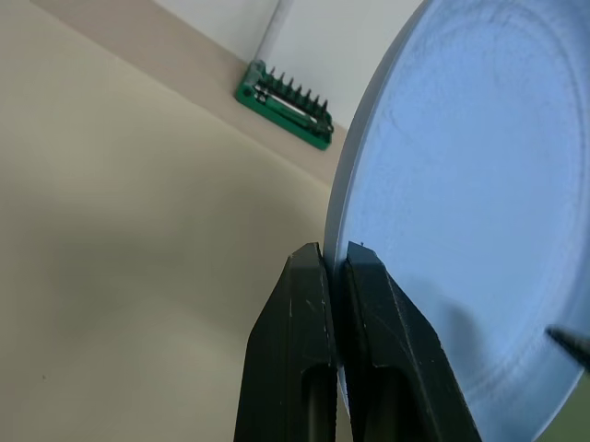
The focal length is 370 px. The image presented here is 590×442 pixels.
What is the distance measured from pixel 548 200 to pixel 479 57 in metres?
0.09

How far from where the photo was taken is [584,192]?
0.19m

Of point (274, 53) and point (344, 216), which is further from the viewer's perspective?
point (274, 53)

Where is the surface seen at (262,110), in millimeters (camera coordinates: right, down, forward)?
(-44, -153, 489)

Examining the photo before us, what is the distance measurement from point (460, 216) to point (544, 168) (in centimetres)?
6.7

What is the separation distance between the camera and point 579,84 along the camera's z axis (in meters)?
0.16

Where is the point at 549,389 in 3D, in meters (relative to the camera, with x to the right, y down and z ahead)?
(0.132, 0.087, 0.186)

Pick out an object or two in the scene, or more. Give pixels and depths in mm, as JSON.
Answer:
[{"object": "green bit case", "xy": [289, 103], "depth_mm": 520}]

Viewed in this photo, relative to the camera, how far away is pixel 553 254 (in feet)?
0.63

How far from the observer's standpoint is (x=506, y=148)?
146mm

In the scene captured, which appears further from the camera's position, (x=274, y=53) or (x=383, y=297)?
(x=274, y=53)

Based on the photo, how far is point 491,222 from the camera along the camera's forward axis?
0.496 feet

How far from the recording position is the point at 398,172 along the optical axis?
114mm

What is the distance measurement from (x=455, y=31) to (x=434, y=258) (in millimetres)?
76

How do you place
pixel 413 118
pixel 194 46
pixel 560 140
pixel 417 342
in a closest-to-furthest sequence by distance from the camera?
pixel 417 342 < pixel 413 118 < pixel 560 140 < pixel 194 46

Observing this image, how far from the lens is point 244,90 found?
48.4 centimetres

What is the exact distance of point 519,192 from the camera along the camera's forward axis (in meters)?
0.16

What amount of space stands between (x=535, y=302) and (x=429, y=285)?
3.97 inches
